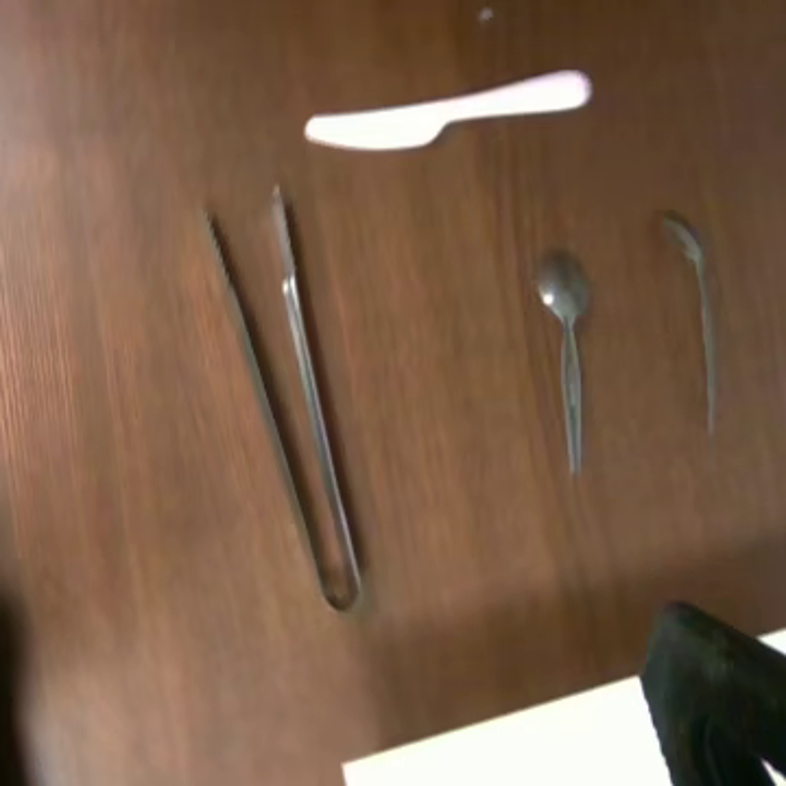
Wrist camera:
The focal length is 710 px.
| the spoon seen at x=564, y=291 L/R of the fingertips | Right |
| the spoon seen at x=564, y=291 ahead of fingertips along the tool axis | 332 millimeters |
